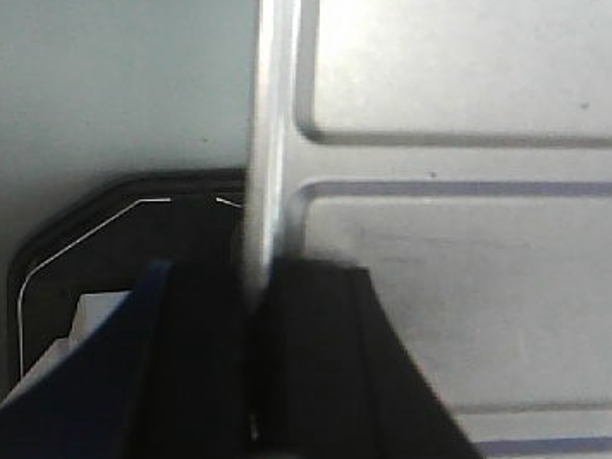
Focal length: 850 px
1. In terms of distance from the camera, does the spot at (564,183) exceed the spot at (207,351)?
yes
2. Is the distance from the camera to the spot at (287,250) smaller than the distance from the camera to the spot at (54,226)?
yes
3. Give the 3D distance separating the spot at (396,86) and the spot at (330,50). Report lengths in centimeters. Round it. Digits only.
1
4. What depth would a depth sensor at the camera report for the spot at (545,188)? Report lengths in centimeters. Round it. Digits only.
13
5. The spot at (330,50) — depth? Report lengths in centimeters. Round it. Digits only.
12
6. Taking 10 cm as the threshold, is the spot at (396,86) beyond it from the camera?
yes
